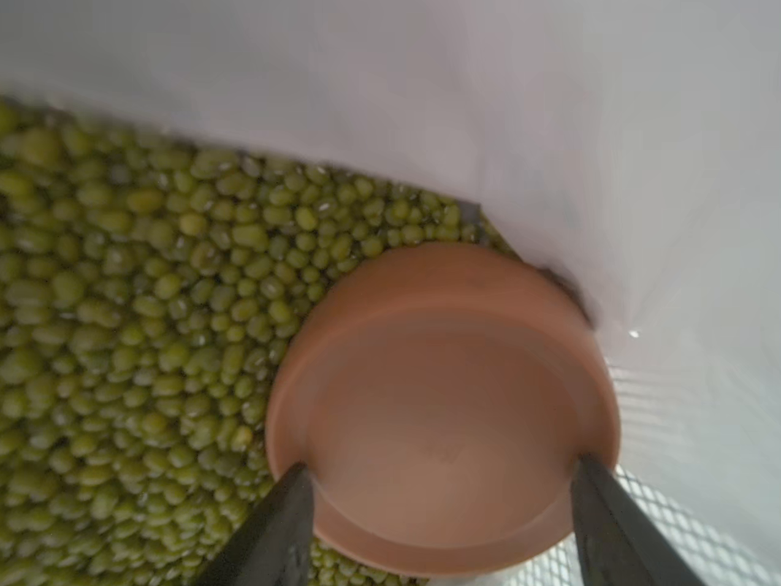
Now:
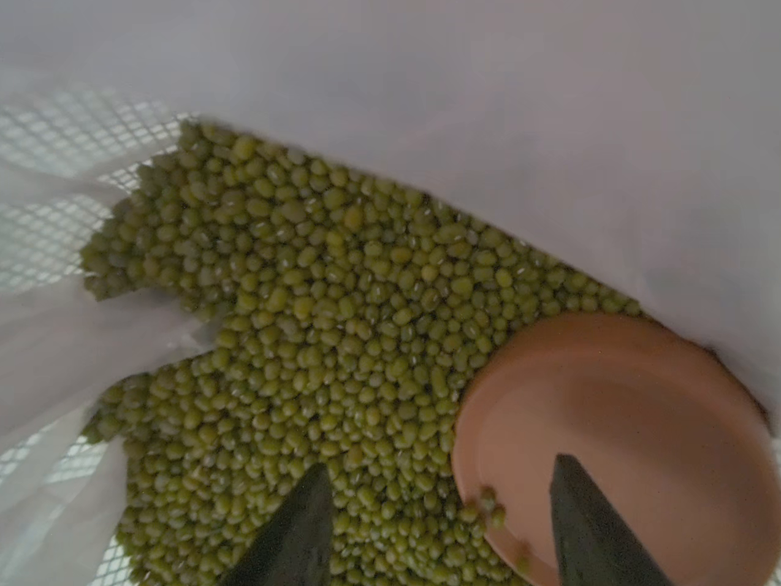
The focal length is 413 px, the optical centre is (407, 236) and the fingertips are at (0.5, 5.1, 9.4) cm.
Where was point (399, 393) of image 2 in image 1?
[186, 384]
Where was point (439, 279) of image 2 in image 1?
[214, 227]
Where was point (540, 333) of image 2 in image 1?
[362, 284]
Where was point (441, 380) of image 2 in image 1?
[237, 362]
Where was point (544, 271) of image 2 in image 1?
[357, 204]
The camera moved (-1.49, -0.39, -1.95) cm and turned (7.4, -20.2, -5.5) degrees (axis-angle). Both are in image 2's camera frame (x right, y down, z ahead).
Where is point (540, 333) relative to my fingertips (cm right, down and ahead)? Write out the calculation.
In image 1: (362, 284)
Lens distortion: small
With the camera's turn undone = (362, 284) rotated by (-7.4, 20.2, 5.5) degrees = (503, 344)
Shift in x = 503 - 540 = -37 px
Pixels from centre = 503 - 407 = 96 px
Depth = (focal length × move right - pixels from centre × move ahead) / shift = (413 × (-1.49) - 96 × (-1.95)) / (-37) = (-615.37 - (-187.2)) / (-37) = -428.17 / (-37) = 11.6 cm
Right of the camera = (x - centre x) × depth / focal length = (540 - 407) × 11.6 / 413 = 3.7 cm
Down from the camera = (y - centre y) × depth / focal length = (333 - 236) × 11.6 / 413 = 2.7 cm
Offset = (right, down, depth) - fingertips = (3.7, 2.7, 11.6) - (0.5, 5.1, 9.4) = (3.2, -2.4, 2.2) cm
Would the fingertips close on that exact spot? no
